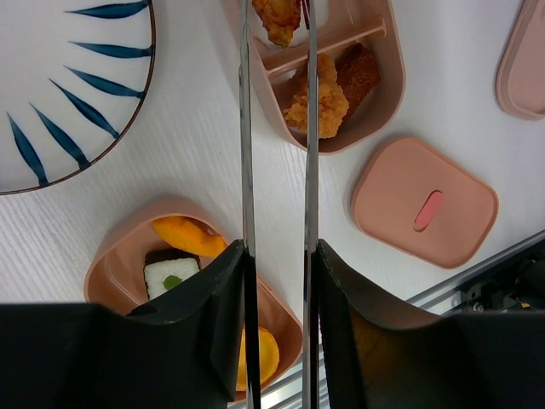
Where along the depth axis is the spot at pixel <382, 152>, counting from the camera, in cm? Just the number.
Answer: 29.6
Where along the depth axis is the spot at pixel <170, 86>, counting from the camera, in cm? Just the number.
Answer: 23.3
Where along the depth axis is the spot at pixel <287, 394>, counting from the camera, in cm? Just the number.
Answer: 36.7
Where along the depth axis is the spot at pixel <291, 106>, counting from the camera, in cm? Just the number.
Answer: 22.2
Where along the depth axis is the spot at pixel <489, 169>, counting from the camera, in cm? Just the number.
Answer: 36.1
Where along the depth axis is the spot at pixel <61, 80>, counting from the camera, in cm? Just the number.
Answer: 20.5
